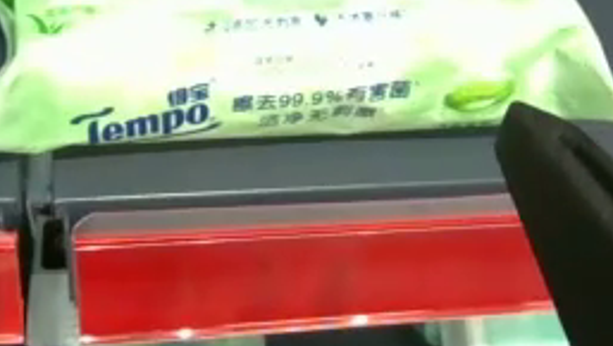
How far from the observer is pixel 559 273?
4.55 inches

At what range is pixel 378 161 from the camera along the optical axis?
25.2 centimetres

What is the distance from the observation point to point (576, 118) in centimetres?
28.0

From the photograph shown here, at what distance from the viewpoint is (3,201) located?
0.220 m

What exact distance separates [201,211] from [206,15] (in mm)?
58

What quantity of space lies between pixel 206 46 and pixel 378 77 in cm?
5.0

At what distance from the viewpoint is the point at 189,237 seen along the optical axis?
9.06 inches

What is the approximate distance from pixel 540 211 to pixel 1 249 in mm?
155

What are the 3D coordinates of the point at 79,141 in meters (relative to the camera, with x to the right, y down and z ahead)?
(-0.066, -0.009, 0.221)

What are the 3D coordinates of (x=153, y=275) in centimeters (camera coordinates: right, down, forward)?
(-4.6, 3.1, 23.3)

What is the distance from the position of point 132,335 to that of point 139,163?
55mm

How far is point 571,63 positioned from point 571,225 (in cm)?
14.1

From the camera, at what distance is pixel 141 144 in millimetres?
238

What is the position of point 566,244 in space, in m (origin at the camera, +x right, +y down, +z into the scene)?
(0.033, 0.009, 0.113)

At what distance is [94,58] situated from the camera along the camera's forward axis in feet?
0.685

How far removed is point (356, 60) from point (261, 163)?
43mm

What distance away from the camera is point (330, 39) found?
22.3 cm

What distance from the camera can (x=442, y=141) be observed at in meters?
0.261
